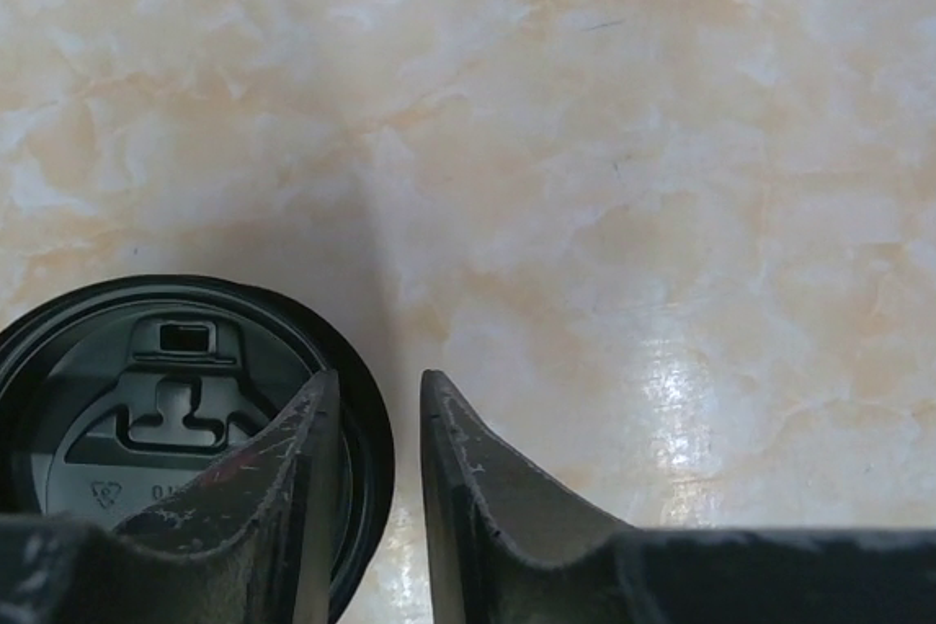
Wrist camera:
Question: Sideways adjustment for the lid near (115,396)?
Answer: Left 6.2 cm.

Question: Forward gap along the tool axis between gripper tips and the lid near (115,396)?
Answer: 0.5 cm.

